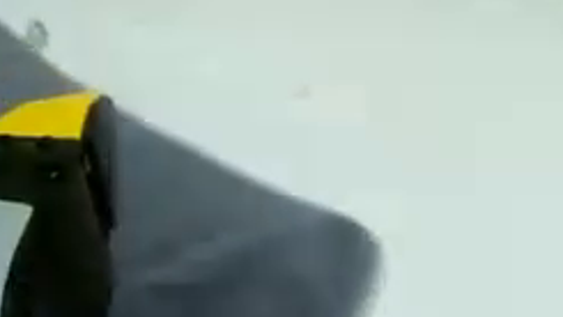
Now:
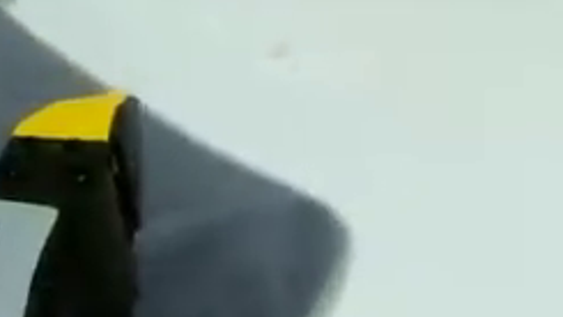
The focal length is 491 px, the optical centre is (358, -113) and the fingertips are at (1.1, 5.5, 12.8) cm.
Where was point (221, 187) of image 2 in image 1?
[255, 209]
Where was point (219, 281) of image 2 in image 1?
[268, 293]
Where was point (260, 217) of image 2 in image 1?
[295, 237]
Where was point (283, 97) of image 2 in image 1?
[305, 133]
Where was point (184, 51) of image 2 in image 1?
[210, 92]
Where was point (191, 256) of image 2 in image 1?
[240, 273]
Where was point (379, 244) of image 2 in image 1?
[405, 257]
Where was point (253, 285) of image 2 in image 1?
[296, 300]
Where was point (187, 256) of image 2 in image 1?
[236, 273]
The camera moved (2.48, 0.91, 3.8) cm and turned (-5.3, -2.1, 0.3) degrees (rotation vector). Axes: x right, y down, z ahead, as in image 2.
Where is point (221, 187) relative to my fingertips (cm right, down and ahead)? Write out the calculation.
Match in image 1: (255, 209)
Lens distortion: too large to triangulate
Estimated depth: about 21.1 cm
Right of the camera: about -7.1 cm
Down from the camera: about 15.5 cm
From the fingertips = (right, down, depth) - fingertips = (-7.1, 15.5, 21.1) - (1.1, 5.5, 12.8) = (-8.2, 10.0, 8.3) cm
Between the fingers? no
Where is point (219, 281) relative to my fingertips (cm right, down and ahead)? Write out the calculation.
Match in image 1: (268, 293)
Lens distortion: too large to triangulate
Estimated depth: about 15.2 cm
Right of the camera: about -5.9 cm
Down from the camera: about 16.8 cm
From the fingertips = (right, down, depth) - fingertips = (-5.9, 16.8, 15.2) - (1.1, 5.5, 12.8) = (-7.0, 11.3, 2.4) cm
Between the fingers? no
